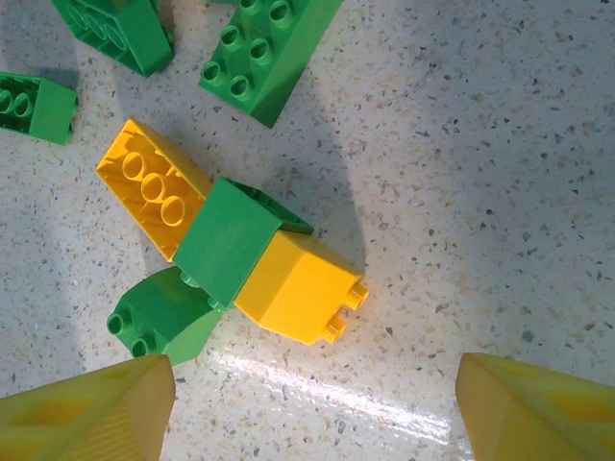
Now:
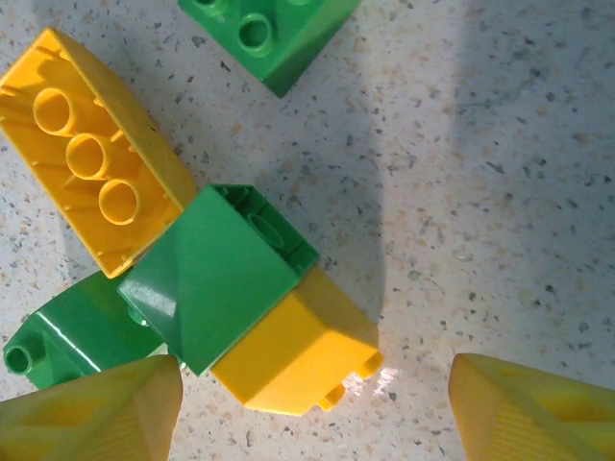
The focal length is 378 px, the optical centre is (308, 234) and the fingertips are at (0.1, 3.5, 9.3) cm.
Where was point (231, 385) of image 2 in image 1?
[248, 310]
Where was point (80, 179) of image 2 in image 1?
[150, 202]
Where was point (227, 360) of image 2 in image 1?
[243, 291]
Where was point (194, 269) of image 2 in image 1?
[216, 231]
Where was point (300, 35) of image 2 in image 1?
[268, 81]
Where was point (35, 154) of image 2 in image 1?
[124, 194]
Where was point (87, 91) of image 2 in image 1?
[152, 149]
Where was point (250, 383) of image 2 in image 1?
[260, 305]
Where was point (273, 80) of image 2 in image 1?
[258, 113]
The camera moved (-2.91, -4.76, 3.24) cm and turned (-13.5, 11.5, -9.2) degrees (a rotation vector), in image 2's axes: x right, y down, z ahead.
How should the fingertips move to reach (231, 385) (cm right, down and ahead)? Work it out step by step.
In image 1: (248, 310)
Lens distortion: small
Without the rotation = (248, 310) rotated by (13.5, -11.5, 9.2) degrees = (163, 204)
Parallax in y = 204 - 385 = -181 px
Pixels from centre = 204 - 234 = -30 px
Depth = (focal length * move down - pixels from centre * move ahead) / parallax = (378 * (-4.76) - (-30) * 3.24) / (-181) = (-1799.28 - (-97.2)) / (-181) = -1702.08 / (-181) = 9.4 cm
Right of the camera = (x - centre x) * depth / focal length = (231 - 308) * 9.4 / 378 = -1.9 cm
Down from the camera = (y - centre y) * depth / focal length = (385 - 234) * 9.4 / 378 = 3.8 cm
From the fingertips = (right, down, depth) - fingertips = (-1.9, 3.8, 9.4) - (0.1, 3.5, 9.3) = (-2.0, 0.3, 0.1) cm
Between the fingers? maybe
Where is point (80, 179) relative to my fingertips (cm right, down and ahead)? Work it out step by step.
In image 1: (150, 202)
Lens distortion: small
Without the rotation = (150, 202) rotated by (13.5, -11.5, 9.2) degrees = (54, 62)
Parallax in y = 62 - 179 = -117 px
Pixels from centre = 62 - 234 = -172 px
Depth = (focal length * move down - pixels from centre * move ahead) / parallax = (378 * (-4.76) - (-172) * 3.24) / (-117) = (-1799.28 - (-557.28)) / (-117) = -1242 / (-117) = 10.6 cm
Right of the camera = (x - centre x) * depth / focal length = (80 - 308) * 10.6 / 378 = -6.4 cm
Down from the camera = (y - centre y) * depth / focal length = (179 - 234) * 10.6 / 378 = -1.5 cm
From the fingertips = (right, down, depth) - fingertips = (-6.4, -1.5, 10.6) - (0.1, 3.5, 9.3) = (-6.5, -5.0, 1.3) cm
Between the fingers? no
